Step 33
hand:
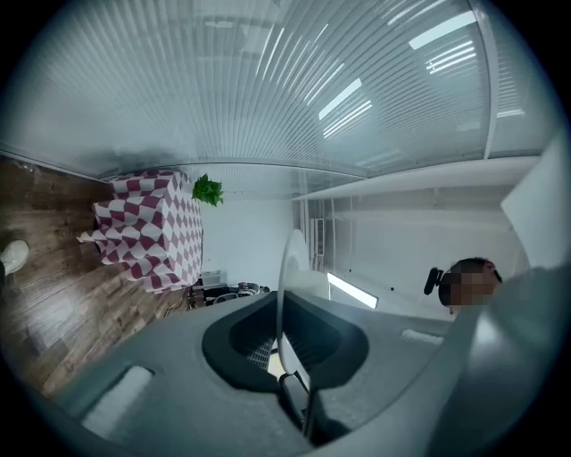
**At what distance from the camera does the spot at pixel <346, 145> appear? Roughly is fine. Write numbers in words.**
Sixty-five centimetres.

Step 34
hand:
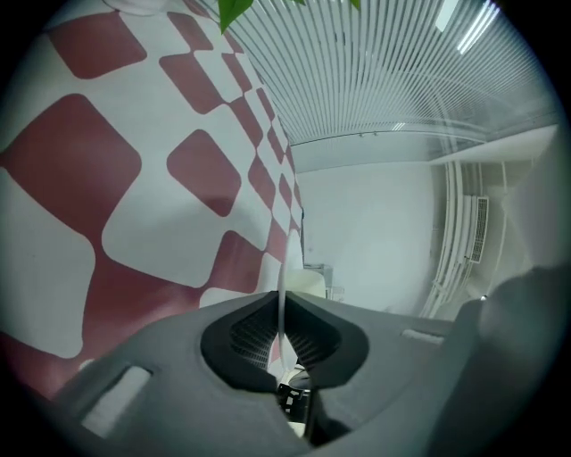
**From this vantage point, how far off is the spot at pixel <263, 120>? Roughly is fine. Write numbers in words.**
Twenty-four centimetres.

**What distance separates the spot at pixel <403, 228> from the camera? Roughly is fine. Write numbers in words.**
One hundred eighty-one centimetres.

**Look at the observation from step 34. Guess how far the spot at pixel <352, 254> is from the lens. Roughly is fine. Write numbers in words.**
Two hundred twenty-one centimetres.

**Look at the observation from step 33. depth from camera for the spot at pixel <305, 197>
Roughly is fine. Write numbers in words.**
Three hundred one centimetres.

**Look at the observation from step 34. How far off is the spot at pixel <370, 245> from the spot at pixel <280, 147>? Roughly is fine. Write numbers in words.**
Two hundred thirty-five centimetres.

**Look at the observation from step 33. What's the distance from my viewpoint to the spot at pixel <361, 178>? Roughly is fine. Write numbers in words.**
One hundred thirty centimetres.

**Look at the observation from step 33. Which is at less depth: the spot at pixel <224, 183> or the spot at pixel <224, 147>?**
The spot at pixel <224, 147>.

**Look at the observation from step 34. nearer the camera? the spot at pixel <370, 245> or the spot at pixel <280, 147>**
The spot at pixel <280, 147>.

